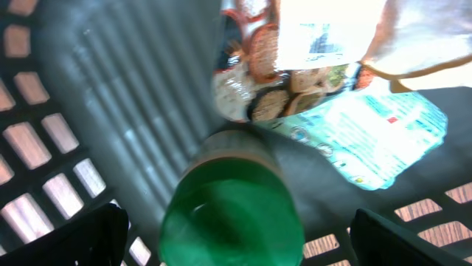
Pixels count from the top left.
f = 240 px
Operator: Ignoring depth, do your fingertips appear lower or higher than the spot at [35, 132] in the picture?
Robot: lower
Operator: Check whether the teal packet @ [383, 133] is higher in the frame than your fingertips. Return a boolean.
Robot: true
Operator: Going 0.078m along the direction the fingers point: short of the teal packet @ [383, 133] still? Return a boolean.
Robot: false
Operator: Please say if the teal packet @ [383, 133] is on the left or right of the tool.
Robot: right
